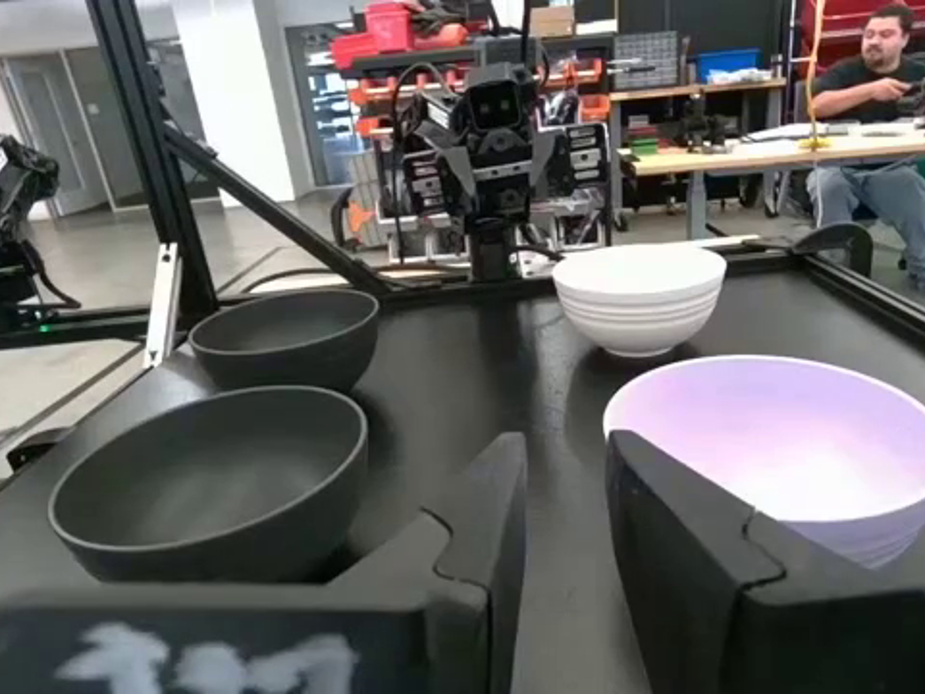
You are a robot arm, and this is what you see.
For the arm to point straight at the lavender bowl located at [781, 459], its up/down shift in the gripper's own frame is 117 mm down.
Along the gripper's pointing direction, the lavender bowl lies ahead of the fingertips by 200 mm.
Compared with the jaws, the lavender bowl is off to the right.
